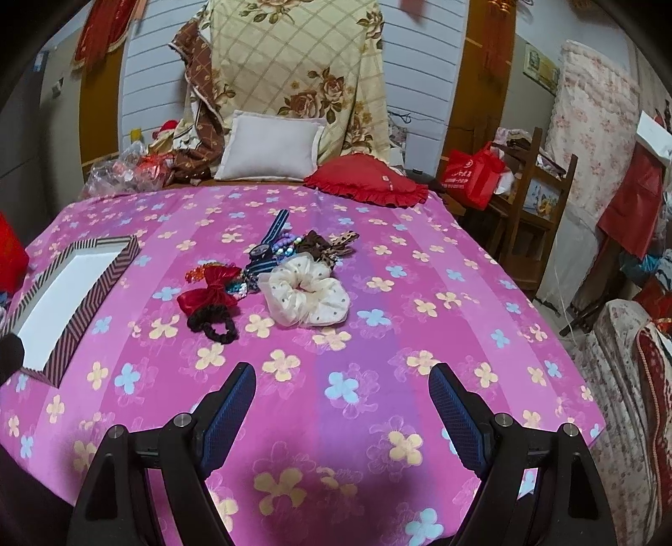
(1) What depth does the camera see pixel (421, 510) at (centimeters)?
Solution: 16.6 cm
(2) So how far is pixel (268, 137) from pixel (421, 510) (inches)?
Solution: 47.0 in
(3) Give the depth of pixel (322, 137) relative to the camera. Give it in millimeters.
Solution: 1007 mm
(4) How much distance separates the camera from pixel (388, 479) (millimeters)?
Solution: 191 mm
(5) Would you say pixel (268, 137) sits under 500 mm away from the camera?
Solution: no
